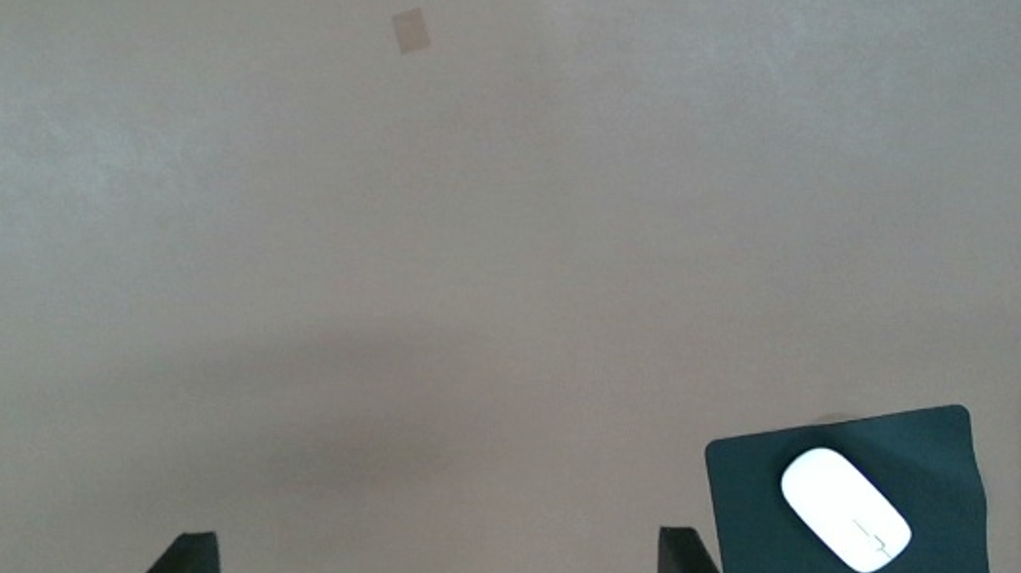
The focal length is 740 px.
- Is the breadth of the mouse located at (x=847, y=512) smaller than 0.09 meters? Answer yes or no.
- Yes
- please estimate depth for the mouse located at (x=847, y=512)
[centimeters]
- Approximately 56.8 centimeters.
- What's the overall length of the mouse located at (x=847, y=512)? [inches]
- 4.4 inches end to end.
